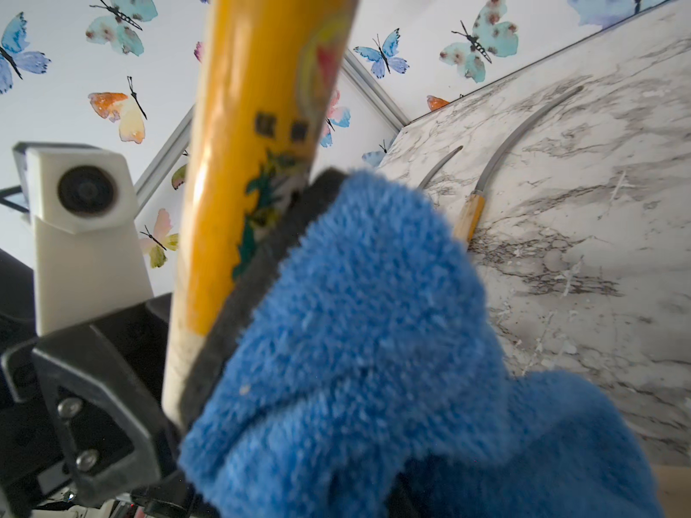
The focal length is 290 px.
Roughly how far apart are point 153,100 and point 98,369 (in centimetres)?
68.3

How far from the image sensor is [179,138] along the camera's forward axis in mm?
569

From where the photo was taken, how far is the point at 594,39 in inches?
15.45

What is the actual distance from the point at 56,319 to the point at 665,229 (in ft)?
1.231

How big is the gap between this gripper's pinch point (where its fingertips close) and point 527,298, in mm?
242

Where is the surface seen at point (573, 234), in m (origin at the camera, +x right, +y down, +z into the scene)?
(0.203, -0.021, 0.273)

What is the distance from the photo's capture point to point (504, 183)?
0.372m

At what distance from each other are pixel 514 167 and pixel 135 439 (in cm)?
42.8

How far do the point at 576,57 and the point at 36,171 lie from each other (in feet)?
1.830

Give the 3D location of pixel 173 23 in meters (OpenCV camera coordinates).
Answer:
(-0.360, -0.458, 0.577)

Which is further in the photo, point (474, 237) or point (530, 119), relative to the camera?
point (530, 119)

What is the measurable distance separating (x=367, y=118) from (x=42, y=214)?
766 millimetres

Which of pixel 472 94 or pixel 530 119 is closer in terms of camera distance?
pixel 530 119

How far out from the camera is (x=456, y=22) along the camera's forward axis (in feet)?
1.699

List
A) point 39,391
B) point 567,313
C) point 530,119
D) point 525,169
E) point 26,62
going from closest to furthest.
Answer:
1. point 39,391
2. point 567,313
3. point 525,169
4. point 530,119
5. point 26,62

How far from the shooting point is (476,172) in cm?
42.8

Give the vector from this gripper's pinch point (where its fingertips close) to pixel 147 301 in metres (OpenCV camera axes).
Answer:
(-0.097, -0.030, 0.043)

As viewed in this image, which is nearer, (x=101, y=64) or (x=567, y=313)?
(x=567, y=313)

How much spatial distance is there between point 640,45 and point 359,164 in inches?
20.78

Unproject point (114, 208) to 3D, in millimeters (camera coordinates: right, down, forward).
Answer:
(-98, -20, 115)

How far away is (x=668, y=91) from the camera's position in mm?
280

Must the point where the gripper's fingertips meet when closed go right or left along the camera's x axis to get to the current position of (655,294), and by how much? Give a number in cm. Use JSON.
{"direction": "right", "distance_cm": 20.9}

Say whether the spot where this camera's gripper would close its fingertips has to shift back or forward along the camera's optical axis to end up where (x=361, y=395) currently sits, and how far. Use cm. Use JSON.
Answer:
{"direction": "back", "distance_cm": 4.9}

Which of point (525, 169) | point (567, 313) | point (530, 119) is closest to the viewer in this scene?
point (567, 313)

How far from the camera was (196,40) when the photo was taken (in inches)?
23.48

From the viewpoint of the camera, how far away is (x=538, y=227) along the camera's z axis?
30.3cm

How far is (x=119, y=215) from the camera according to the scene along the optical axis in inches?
4.63
